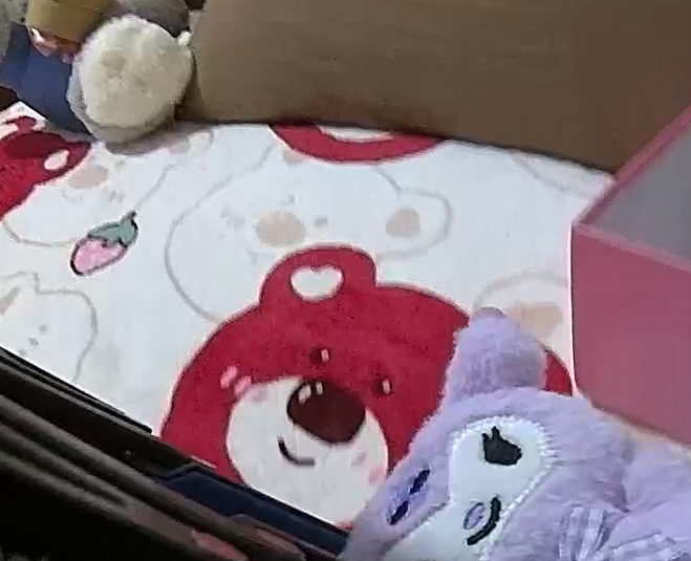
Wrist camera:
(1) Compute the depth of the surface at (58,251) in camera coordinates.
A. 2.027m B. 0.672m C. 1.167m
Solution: B
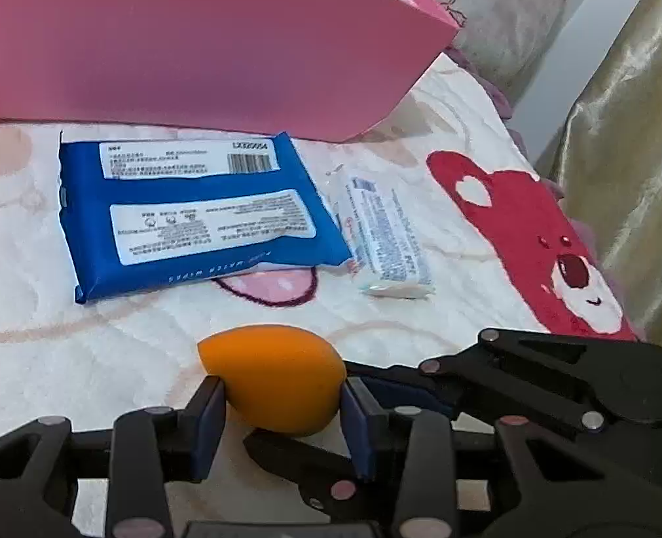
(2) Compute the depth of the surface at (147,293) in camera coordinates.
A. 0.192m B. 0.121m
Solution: A
